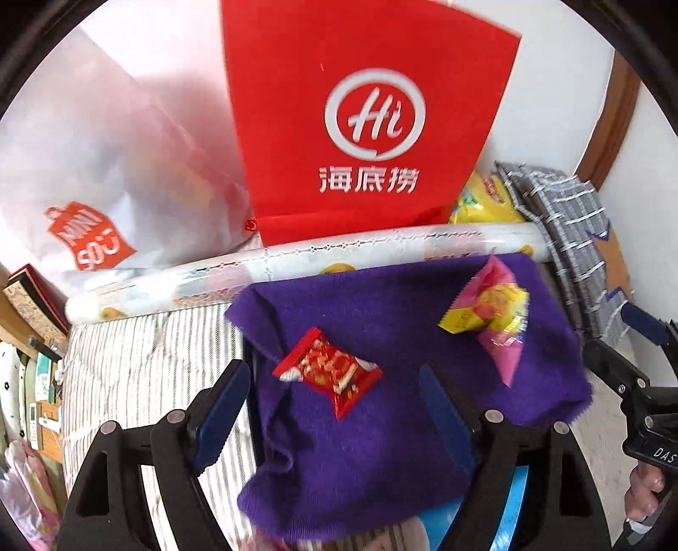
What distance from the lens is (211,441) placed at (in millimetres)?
68

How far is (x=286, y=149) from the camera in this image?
0.622 feet

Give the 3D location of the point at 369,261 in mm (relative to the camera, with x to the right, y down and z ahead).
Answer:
(32, -30, 235)

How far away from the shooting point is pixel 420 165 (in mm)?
216

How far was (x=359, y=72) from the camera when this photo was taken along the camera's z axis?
137 mm

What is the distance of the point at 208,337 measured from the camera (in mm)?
231

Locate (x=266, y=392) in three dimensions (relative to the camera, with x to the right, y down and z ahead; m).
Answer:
(-0.052, 0.074, 0.184)

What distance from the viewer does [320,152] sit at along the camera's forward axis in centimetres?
19.8

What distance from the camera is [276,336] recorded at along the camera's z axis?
218 millimetres

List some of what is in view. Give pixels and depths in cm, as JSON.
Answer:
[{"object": "purple cloth", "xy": [382, 305], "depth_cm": 24.6}, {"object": "small red snack packet", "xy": [329, 373], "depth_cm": 19.0}]

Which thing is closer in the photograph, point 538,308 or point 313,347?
point 313,347

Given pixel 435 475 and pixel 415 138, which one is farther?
pixel 415 138

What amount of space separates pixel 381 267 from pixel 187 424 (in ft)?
0.68

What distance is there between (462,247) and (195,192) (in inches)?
10.69

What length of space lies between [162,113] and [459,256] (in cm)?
33.0

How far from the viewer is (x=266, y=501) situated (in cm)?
12.6

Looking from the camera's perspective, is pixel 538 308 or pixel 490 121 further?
pixel 538 308
